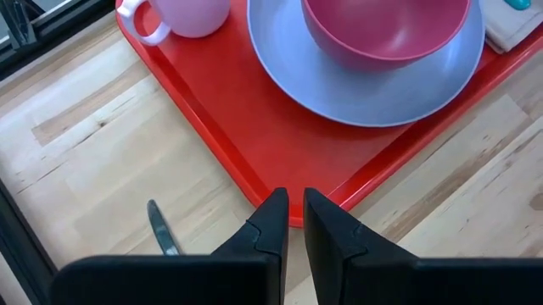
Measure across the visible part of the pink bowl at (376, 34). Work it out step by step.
True span ~ 11.9 cm
Edges: (311, 35), (455, 35)
Span in the image = 455 - 311 = 144 px
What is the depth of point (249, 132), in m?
0.297
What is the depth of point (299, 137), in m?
0.298
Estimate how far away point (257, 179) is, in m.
0.285
